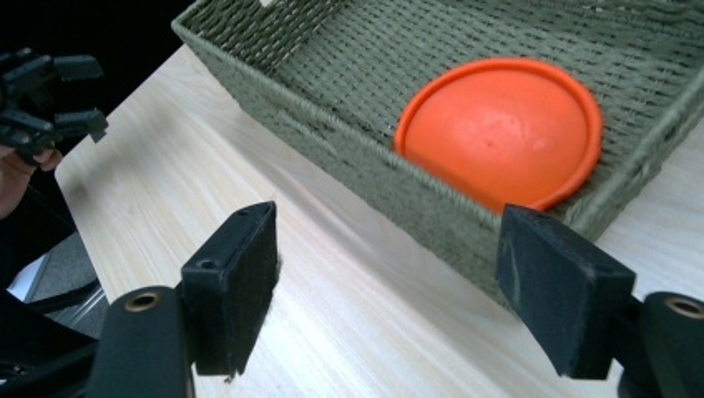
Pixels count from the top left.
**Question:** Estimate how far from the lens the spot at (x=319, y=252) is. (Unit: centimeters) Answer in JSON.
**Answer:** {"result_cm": 31.2}

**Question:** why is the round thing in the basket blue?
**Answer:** it's not blue, the round thing in the basket is orange.

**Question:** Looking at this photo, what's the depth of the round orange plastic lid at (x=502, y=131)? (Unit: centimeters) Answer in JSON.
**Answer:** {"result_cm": 28.0}

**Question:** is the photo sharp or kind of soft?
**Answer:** it's a bit soft and grainy, though you can still make things out fine.

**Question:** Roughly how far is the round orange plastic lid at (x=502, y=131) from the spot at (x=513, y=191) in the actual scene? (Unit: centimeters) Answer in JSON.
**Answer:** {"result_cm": 5.2}

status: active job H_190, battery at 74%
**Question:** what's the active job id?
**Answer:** it's H_190

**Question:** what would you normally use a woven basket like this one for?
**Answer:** it's normally used for holding or storing small items.

